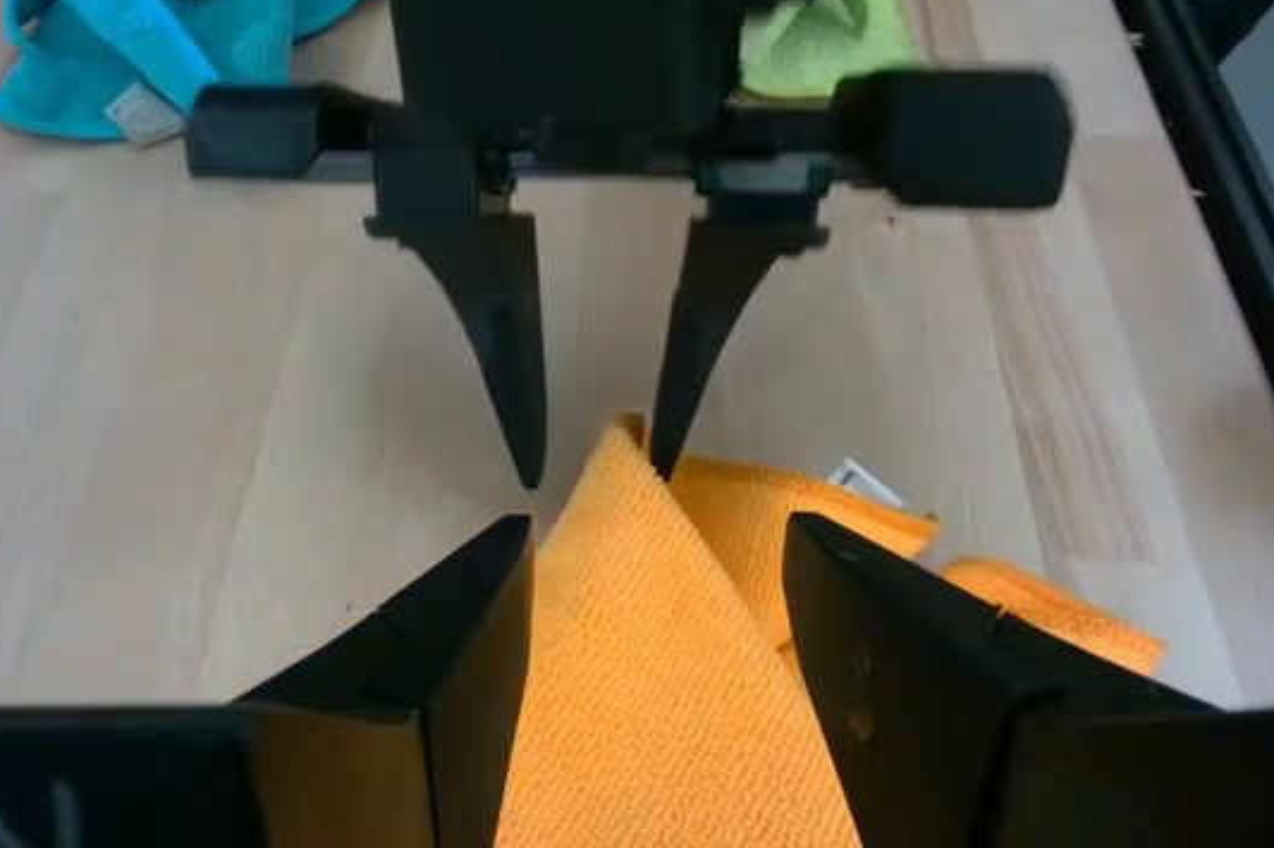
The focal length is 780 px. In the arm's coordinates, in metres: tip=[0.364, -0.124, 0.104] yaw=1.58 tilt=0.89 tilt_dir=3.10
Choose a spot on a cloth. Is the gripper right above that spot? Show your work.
Cloth: pixel (668, 751)
Where the gripper would land: (609, 677)
Error right in the picture ≈ 0.013 m
Error up in the picture ≈ -0.015 m
Picture right, in the arm's axes = (cos(yaw), sin(yaw)) = (cos(1.58), sin(1.58)) = (-0.009, 1.000)
Picture up, in the arm's axes = (-sin(yaw), cos(yaw)) = (-1.000, -0.009)
Move = error right × picture right + error up × picture up = 0.013 × (-0.009, 1.000) + (-0.015) × (-1.000, -0.009) = (0.015, 0.013) m
Target = tip + move = (0.364, -0.124) + (0.015, 0.013) = (0.379, -0.111) m
Length of the move = √(0.015² + 0.013²) = 0.01985 m
Lined up (within 0.02 m)? 0.01985 < 0.02, so yes
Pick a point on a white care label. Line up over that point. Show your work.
White care label: pixel (142, 115)
Where the gripper would land: (609, 677)
Error right in the picture ≈ -0.170 m
Error up in the picture ≈ 0.208 m
Picture right, in the arm's axes = (cos(yaw), sin(yaw)) = (cos(1.58), sin(1.58)) = (-0.009, 1.000)
Picture up, in the arm's axes = (-sin(yaw), cos(yaw)) = (-1.000, -0.009)
Move = error right × picture right + error up × picture up = -0.170 × (-0.009, 1.000) + 0.208 × (-1.000, -0.009) = (-0.206, -0.172) m
Target = tip + move = (0.364, -0.124) + (-0.206, -0.172) = (0.158, -0.296) m
Length of the move = √((-0.206)² + (-0.172)²) = 0.268 m
Lined up before the move (within 0.02 m)? 0.268 ≥ 0.02, so no
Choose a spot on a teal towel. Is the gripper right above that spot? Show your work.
Teal towel: pixel (123, 46)
Where the gripper would land: (609, 677)
Error right in the picture ≈ -0.171 m
Error up in the picture ≈ 0.217 m
Picture right, in the arm's axes = (cos(yaw), sin(yaw)) = (cos(1.58), sin(1.58)) = (-0.009, 1.000)
Picture up, in the arm's axes = (-sin(yaw), cos(yaw)) = (-1.000, -0.009)
Move = error right × picture right + error up × picture up = -0.171 × (-0.009, 1.000) + 0.217 × (-1.000, -0.009) = (-0.215, -0.173) m
Target = tip + move = (0.364, -0.124) + (-0.215, -0.173) = (0.149, -0.297) m
Length of the move = √((-0.215)² + (-0.173)²) = 0.276 m
Lined up (within 0.02 m)? 0.276 ≥ 0.02, so no
